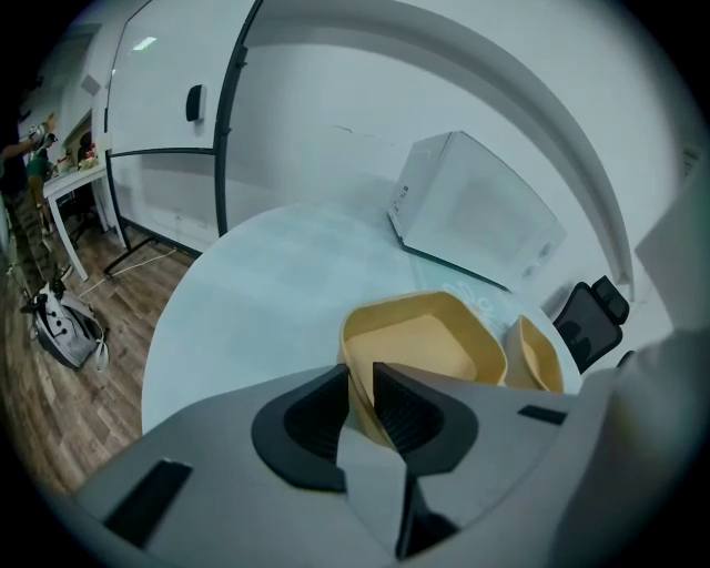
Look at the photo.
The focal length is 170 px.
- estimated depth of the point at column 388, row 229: 43.6 centimeters.
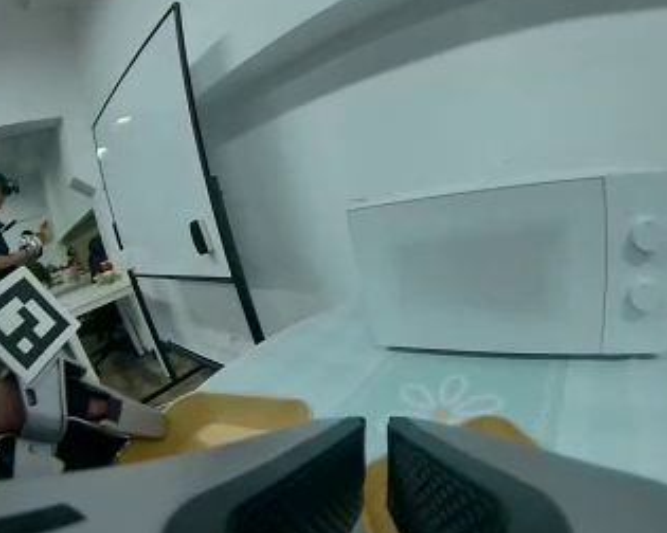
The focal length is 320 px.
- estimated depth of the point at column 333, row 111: 90.9 centimeters.
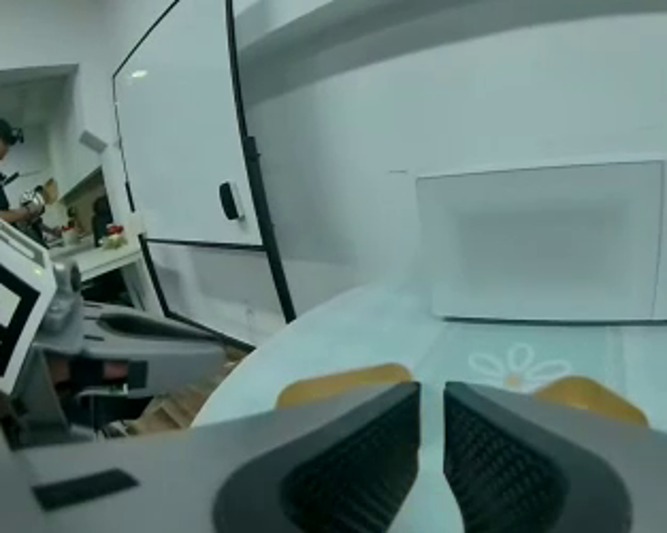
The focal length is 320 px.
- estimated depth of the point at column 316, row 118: 105.7 centimeters.
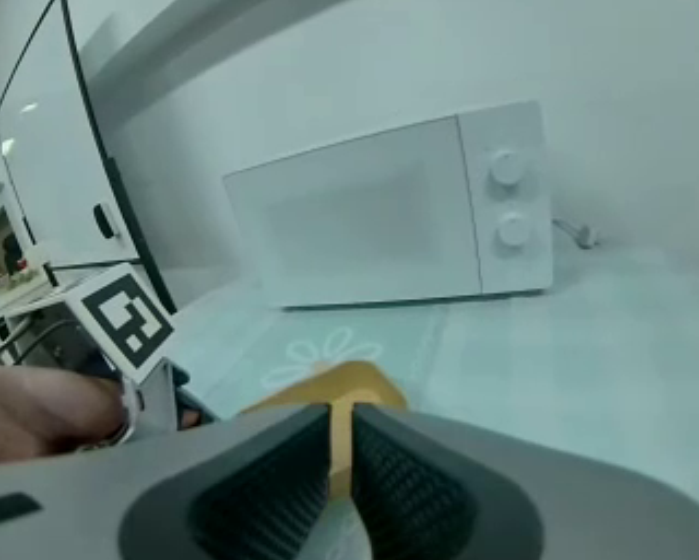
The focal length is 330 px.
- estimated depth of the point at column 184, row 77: 87.0 centimeters.
